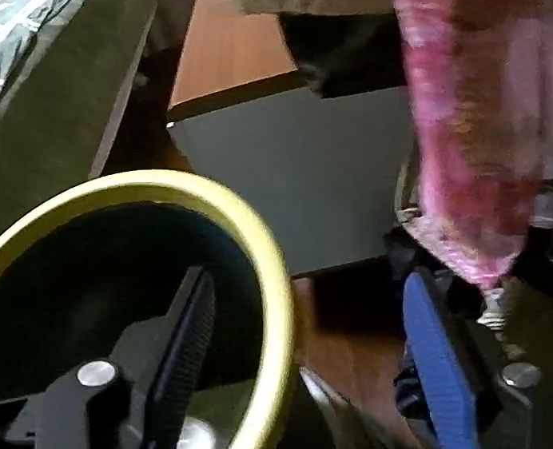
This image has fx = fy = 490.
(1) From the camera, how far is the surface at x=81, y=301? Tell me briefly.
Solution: Estimated at 0.339 meters.
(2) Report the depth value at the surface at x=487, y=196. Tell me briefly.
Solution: 0.139 meters or so.
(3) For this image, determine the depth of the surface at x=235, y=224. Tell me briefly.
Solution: 0.248 meters or so.
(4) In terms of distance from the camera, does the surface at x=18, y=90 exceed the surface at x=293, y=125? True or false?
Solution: True
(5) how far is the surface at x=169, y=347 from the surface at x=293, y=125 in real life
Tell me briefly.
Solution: About 0.532 meters.
